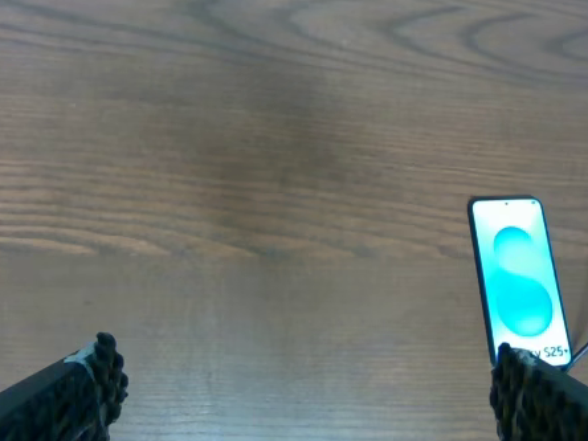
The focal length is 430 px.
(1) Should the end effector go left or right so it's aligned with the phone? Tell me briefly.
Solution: Should be right.
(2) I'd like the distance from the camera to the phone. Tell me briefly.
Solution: 40.0 cm or so.
